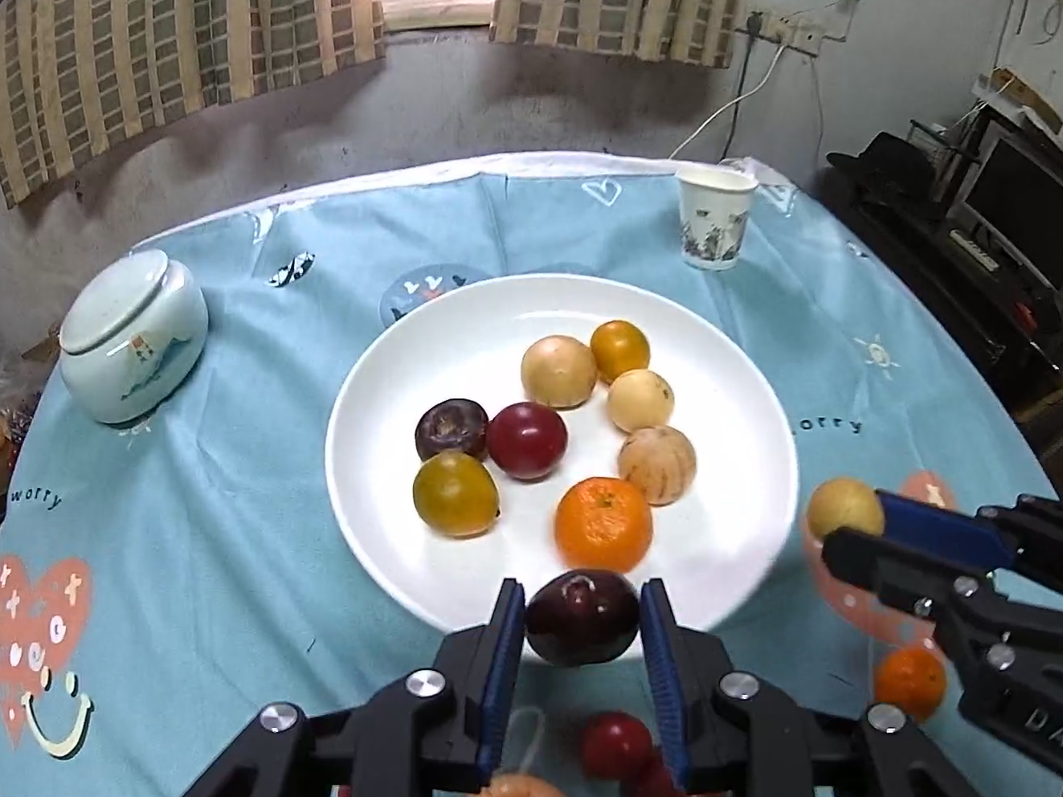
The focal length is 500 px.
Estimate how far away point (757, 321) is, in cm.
36.9
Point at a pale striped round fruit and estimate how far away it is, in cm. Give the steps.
Location: (656, 465)
Opposite edges: (631, 436), (688, 488)
Size in pixels = sqrt((688 - 631)**2 + (488 - 436)**2) = 77 px
Physical size ~ 3.9 cm
Depth = focal length * physical size / size in pixels = 500 * 3.9 / 77 = 25.3 cm
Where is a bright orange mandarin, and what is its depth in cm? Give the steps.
Location: (603, 522)
Opposite edges: (553, 525), (652, 525)
Size in pixels = 652 - 553 = 99 px
Physical size ~ 4.5 cm
Depth = focal length * physical size / size in pixels = 500 * 4.5 / 99 = 22.7 cm
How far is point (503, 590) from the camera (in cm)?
11.3
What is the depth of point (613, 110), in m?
0.852
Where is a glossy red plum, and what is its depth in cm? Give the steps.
Location: (531, 441)
Opposite edges: (500, 469), (554, 410)
Size in pixels = sqrt((554 - 500)**2 + (469 - 410)**2) = 80 px
Physical size ~ 3.9 cm
Depth = focal length * physical size / size in pixels = 500 * 3.9 / 80 = 24.4 cm
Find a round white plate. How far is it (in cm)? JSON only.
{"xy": [387, 406], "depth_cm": 26.8}
